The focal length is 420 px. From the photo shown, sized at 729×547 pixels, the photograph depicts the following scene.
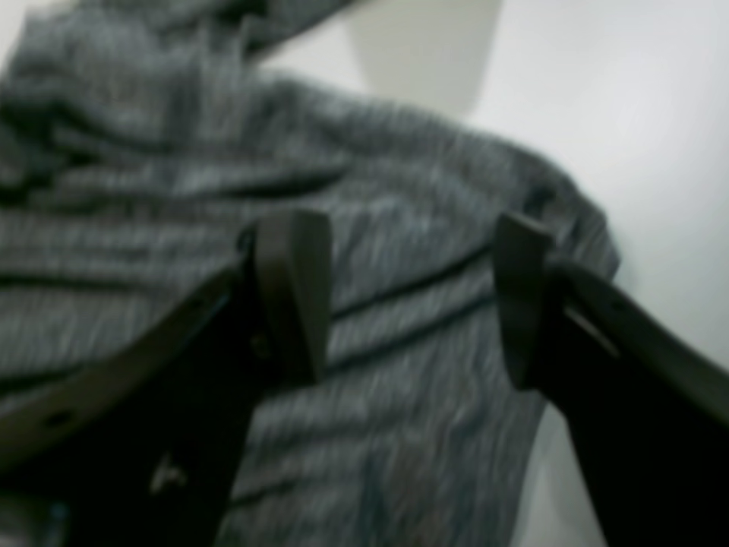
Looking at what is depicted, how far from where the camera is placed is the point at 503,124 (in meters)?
0.232

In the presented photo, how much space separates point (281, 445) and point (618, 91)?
0.276m

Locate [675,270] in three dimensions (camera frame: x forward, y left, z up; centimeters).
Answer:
(21.2, -17.3, 0.2)

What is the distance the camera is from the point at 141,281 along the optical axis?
0.623ft

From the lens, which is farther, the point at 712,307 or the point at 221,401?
the point at 712,307

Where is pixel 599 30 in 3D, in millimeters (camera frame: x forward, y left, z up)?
(254, -153, 159)

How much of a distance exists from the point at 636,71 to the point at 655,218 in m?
0.102

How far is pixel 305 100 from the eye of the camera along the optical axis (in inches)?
8.22

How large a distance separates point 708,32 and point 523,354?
320mm

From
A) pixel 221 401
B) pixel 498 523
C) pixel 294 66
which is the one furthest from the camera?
pixel 294 66

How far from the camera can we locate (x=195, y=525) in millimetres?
74

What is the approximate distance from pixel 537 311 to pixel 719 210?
0.229 meters

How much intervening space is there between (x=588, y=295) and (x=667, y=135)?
234 millimetres

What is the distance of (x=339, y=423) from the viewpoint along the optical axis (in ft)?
0.623

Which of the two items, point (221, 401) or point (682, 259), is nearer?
point (221, 401)

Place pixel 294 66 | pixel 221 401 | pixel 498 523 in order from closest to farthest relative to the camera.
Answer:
pixel 221 401 → pixel 498 523 → pixel 294 66

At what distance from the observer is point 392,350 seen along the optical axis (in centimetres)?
19.4

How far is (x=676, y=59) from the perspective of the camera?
25.0 centimetres

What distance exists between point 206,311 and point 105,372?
1.8 cm

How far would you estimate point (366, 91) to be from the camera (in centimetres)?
23.5

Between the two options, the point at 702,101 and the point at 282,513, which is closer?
the point at 282,513

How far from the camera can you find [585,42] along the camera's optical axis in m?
0.251

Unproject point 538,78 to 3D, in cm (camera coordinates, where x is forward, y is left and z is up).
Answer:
(24.2, -10.6, 11.8)
